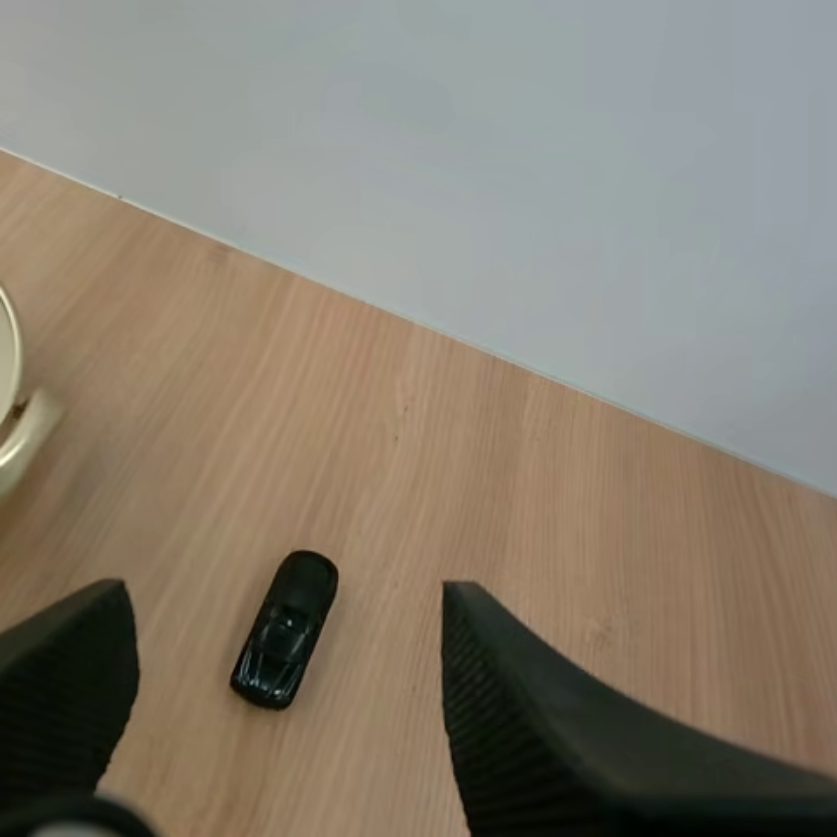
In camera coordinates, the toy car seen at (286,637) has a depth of 27.8 cm.
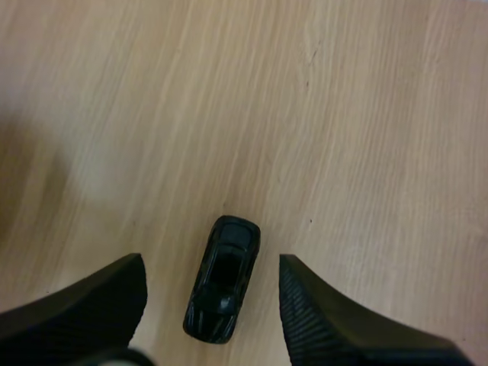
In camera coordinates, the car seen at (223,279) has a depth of 15.3 cm.
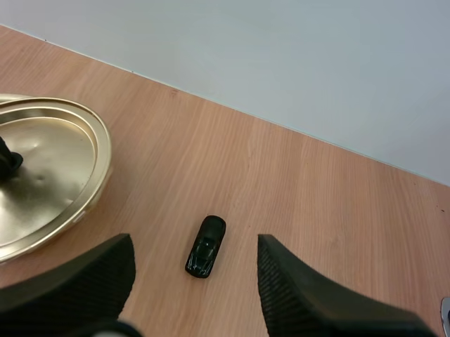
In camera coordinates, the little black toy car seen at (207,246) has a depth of 28.8 cm.
